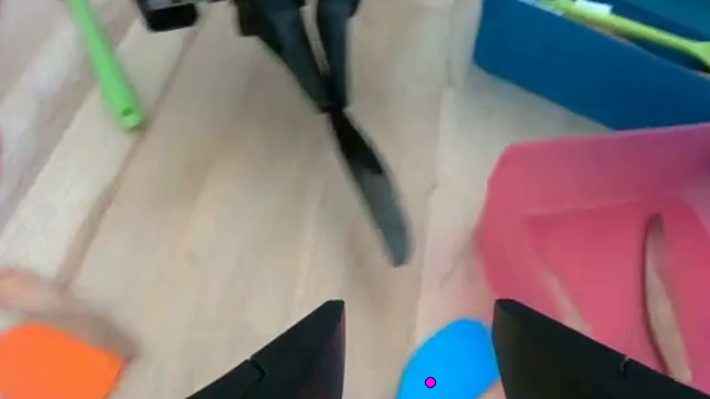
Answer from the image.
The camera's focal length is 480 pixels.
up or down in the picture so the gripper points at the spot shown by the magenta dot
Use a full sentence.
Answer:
In my own camera frame, to point at the spot shown by the magenta dot I have to go down.
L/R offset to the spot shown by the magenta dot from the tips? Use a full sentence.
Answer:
Taken left-right from the claw, the spot shown by the magenta dot is located 2 cm to the right.
